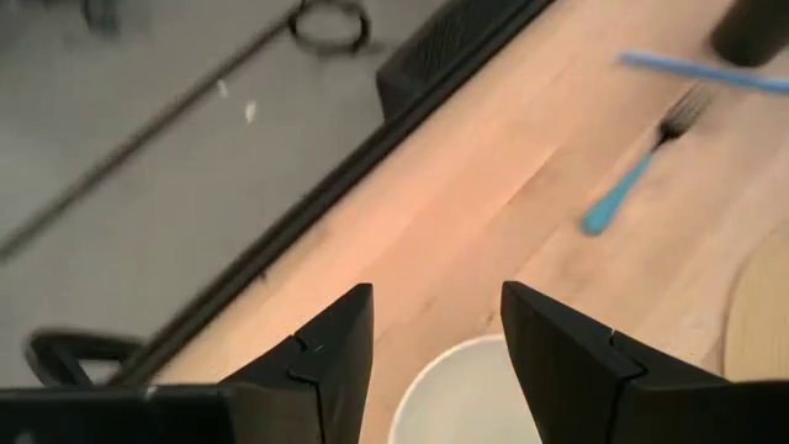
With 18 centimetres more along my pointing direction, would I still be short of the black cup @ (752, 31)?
Yes
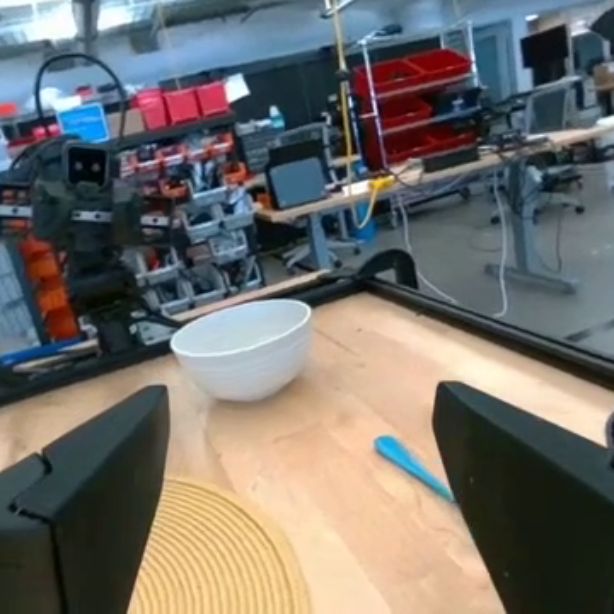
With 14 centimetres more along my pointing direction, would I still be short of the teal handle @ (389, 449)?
Yes
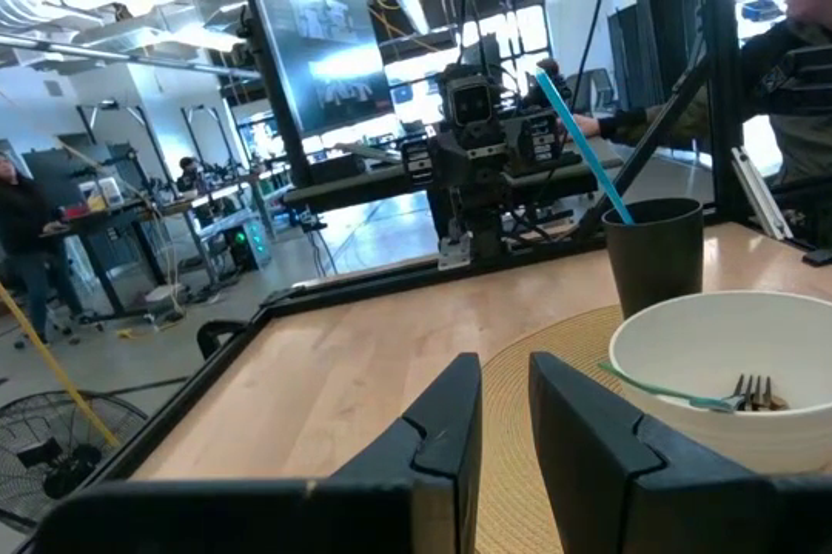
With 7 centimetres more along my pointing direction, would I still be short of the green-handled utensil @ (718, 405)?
Yes
